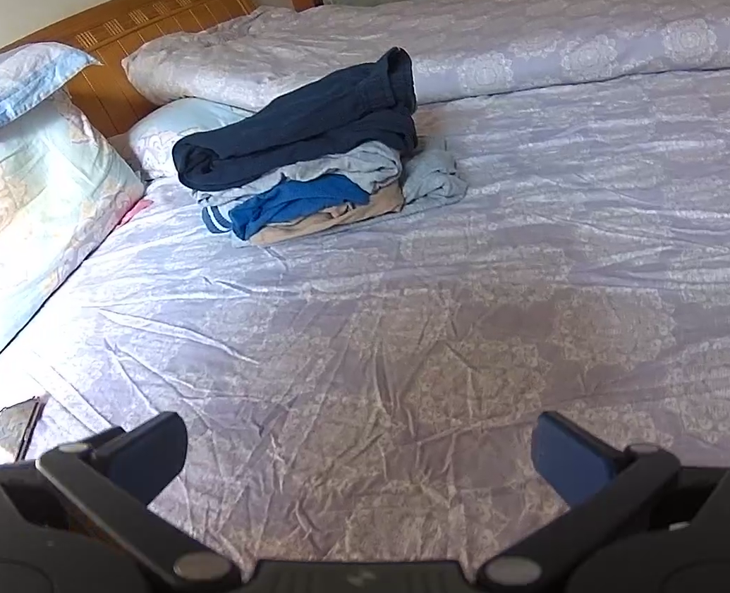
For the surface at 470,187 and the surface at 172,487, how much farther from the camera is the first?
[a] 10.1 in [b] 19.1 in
[a]
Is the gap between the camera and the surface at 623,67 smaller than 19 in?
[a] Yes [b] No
[b]
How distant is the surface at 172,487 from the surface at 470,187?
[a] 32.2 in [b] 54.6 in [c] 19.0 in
[c]
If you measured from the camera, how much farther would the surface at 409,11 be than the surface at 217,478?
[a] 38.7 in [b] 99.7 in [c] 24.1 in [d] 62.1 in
[a]
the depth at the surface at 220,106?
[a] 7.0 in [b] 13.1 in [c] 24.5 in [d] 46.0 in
[d]
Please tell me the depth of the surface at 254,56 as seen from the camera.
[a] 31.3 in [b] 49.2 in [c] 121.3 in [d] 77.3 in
[b]
